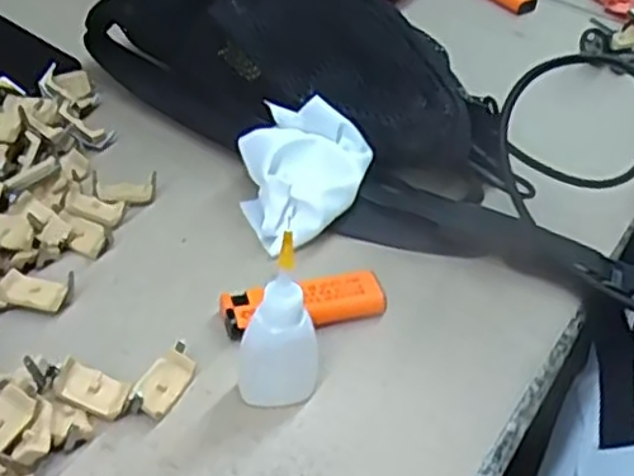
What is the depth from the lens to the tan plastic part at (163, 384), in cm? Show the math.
Opposite edges: (187, 355), (141, 411)
True span across the line of sight ≈ 3.3 cm
Span in pixels = sqrt((187 - 141)^2 + (411 - 355)^2) = 72 px
Focal length ≈ 820 px
Distance = focal length * true span / span in pixels = 820 * 3.3 / 72 = 37.6 cm
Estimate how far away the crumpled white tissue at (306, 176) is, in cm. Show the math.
Opposite edges: (272, 103), (272, 257)
True span across the line of sight ≈ 8.8 cm
Span in pixels = 257 - 103 = 154 px
Distance = focal length * true span / span in pixels = 820 * 8.8 / 154 = 46.9 cm
